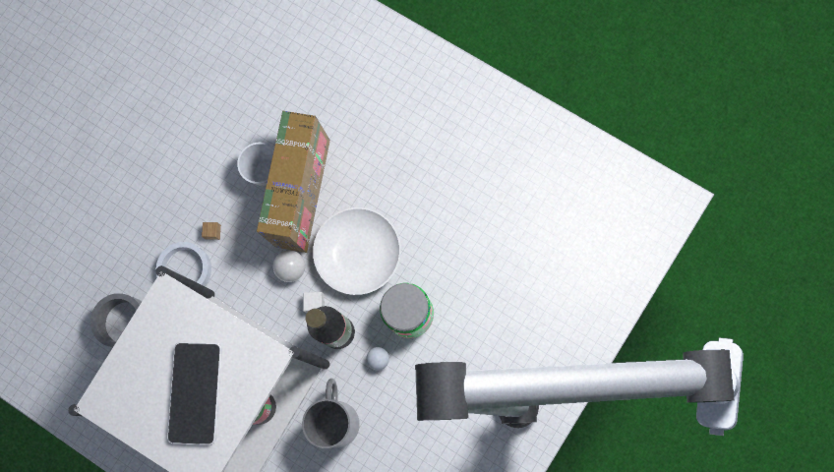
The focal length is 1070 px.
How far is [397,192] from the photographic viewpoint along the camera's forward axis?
192.8cm

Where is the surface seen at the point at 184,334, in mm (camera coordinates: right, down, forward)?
(-355, 151, 1630)

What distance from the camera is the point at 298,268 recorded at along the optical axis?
187.0cm

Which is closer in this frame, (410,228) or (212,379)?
(212,379)

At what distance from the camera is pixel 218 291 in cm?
192.2

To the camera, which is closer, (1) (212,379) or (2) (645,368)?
(2) (645,368)

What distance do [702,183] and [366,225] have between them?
3.815 ft

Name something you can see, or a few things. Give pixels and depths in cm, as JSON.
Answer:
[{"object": "bowl", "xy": [357, 251], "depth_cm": 191.0}, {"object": "cup", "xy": [256, 162], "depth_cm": 194.6}]

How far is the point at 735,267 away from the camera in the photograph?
8.802 ft

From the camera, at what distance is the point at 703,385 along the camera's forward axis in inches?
49.22

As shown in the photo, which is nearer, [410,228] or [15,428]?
[410,228]

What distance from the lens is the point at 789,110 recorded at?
9.006 ft

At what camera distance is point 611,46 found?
2817 millimetres

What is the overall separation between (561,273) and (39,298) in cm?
94.4

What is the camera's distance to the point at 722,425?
136.9cm

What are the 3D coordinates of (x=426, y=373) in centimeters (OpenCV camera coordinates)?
(1.0, 14.6, 113.6)

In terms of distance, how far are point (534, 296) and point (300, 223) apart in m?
0.427

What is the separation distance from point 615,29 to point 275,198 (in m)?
1.373
